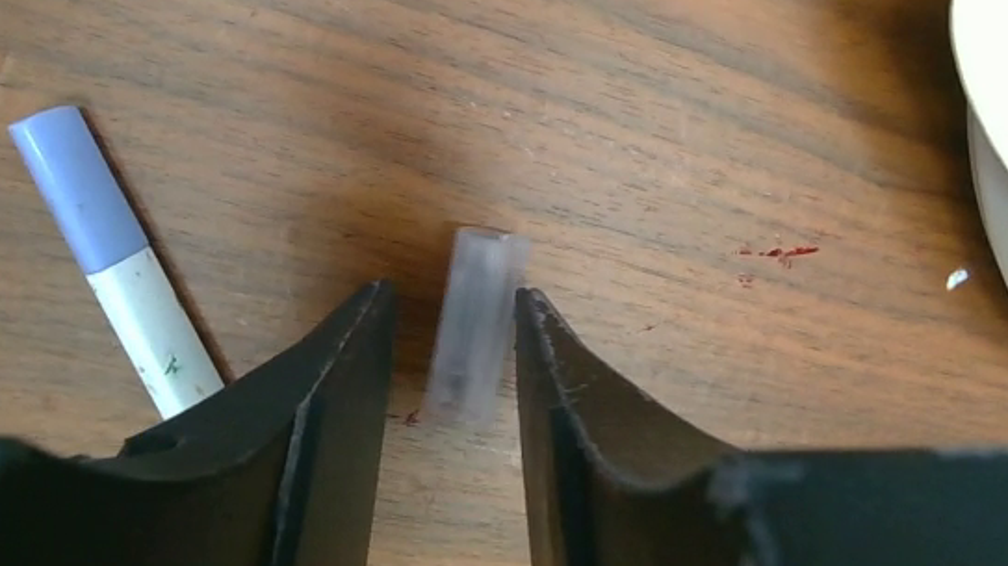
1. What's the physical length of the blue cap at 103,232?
Around 2.9 cm long.
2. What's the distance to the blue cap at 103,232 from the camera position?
The depth is 13.3 cm.
